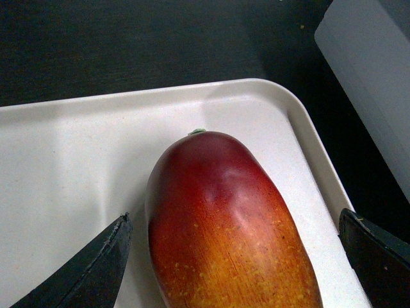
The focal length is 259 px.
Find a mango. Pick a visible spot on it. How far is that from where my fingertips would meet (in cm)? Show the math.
Where the fingertips would meet: at (233, 218), depth ≈ 10.0 cm
Mango: at (224, 218), depth ≈ 8.9 cm
Ahead = object depth - fingertip depth = 8.9 - 10.0 = -1.1 cm
Right of the fingertips ≈ -0.4 cm
Down from the fingertips ≈ -0.2 cm
Total distance = sqrt(ahead^2 + right^2 + down^2) = sqrt((-1.1)^2 + (-0.4)^2 + (-0.2)^2) = 1.2 cm
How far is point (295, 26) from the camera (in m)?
0.230
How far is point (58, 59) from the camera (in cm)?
18.2
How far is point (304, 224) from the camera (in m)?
0.150
